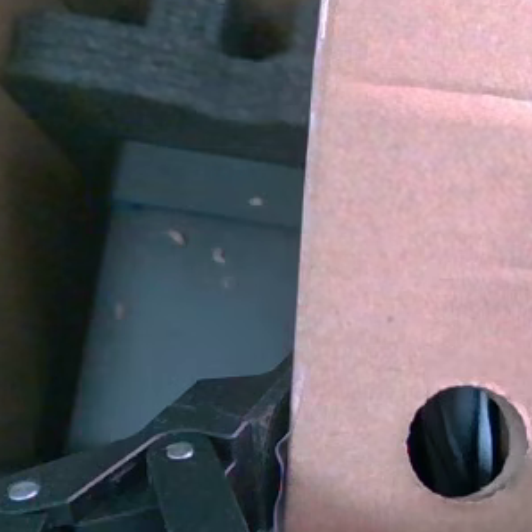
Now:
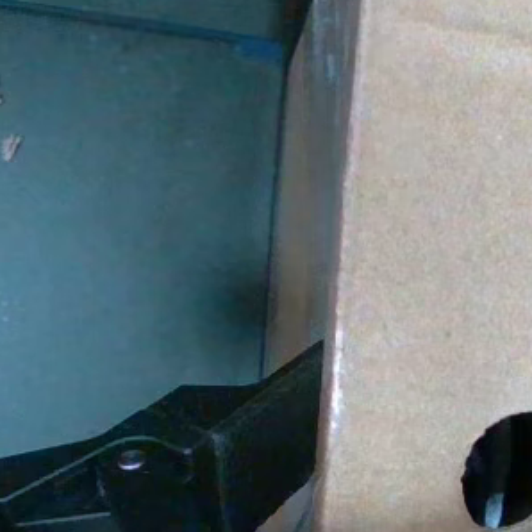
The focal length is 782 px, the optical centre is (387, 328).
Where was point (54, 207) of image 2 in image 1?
[217, 323]
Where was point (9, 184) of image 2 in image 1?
[199, 311]
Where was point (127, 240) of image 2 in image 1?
[247, 341]
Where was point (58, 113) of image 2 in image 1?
[225, 282]
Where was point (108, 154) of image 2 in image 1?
[244, 301]
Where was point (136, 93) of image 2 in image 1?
[260, 275]
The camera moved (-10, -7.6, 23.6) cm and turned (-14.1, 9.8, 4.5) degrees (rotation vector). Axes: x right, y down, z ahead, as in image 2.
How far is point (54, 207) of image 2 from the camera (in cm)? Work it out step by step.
In image 1: (217, 323)
Lens distortion: small
Without the rotation = (217, 323) rotated by (14.1, -9.8, -4.5) degrees = (54, 141)
Shift in y = 141 - 207 = -66 px
Pixels from centre = 141 - 328 = -187 px
Depth = (focal length * move down - pixels from centre * move ahead) / shift = (782 * (-7.6) - (-187) * 23.6) / (-66) = (-5943.2 - (-4413.2)) / (-66) = -1530 / (-66) = 23.2 cm
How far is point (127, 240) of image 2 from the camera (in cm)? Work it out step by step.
In image 1: (247, 341)
Lens distortion: small
Without the rotation = (247, 341) rotated by (14.1, -9.8, -4.5) degrees = (91, 158)
Shift in y = 158 - 240 = -82 px
Pixels from centre = 158 - 328 = -170 px
Depth = (focal length * move down - pixels from centre * move ahead) / shift = (782 * (-7.6) - (-170) * 23.6) / (-82) = (-5943.2 - (-4012)) / (-82) = -1931.2 / (-82) = 23.6 cm
